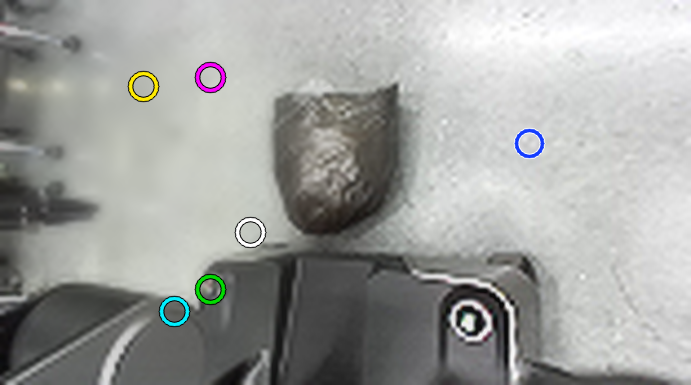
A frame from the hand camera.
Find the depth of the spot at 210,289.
The camera is 0.85m from the spot at 210,289.
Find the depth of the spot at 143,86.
Somewhere near 1.53m.
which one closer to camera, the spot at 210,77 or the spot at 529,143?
The spot at 529,143 is closer.
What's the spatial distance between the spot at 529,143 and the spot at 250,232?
Straight line: 0.79m.
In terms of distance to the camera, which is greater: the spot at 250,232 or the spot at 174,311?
It's the spot at 250,232.
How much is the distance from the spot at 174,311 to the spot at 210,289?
I get 0.58m.
